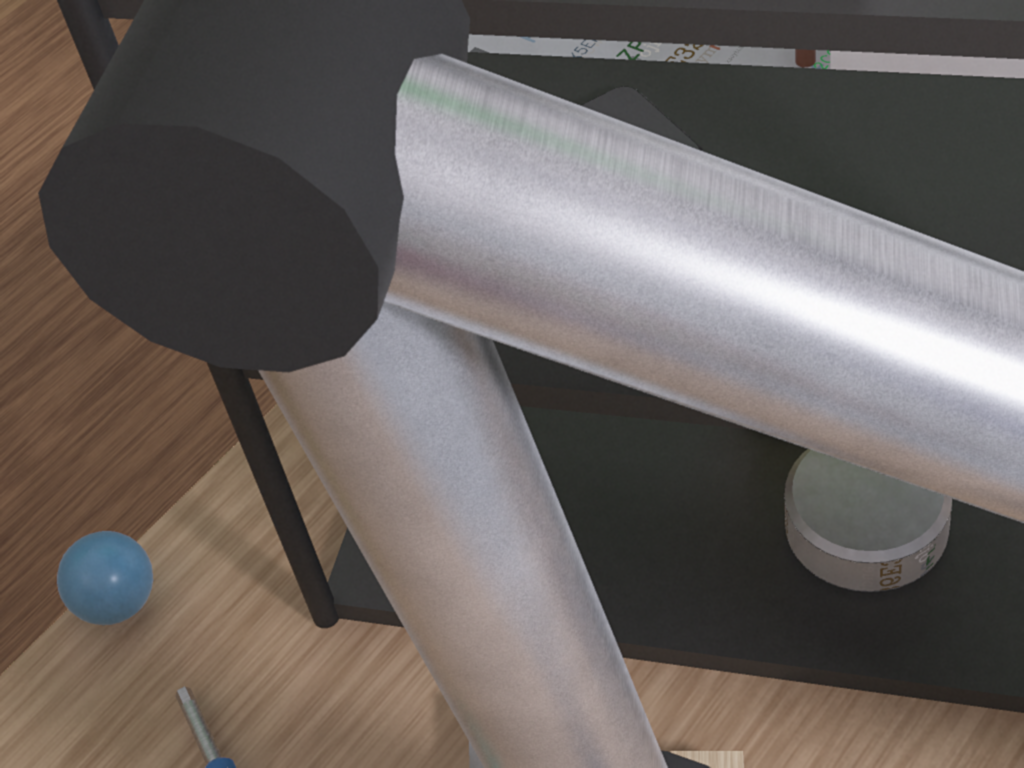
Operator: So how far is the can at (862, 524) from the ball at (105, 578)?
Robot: 401 mm
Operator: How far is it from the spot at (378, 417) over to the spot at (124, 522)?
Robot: 1037 mm
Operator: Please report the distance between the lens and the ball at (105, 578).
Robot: 912 mm
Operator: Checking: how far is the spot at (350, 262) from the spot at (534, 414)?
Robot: 648 mm
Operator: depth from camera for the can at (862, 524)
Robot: 864 mm
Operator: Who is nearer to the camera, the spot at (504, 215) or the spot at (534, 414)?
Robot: The spot at (504, 215)
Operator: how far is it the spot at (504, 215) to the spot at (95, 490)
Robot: 1054 mm
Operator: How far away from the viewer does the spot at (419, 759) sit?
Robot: 867 mm
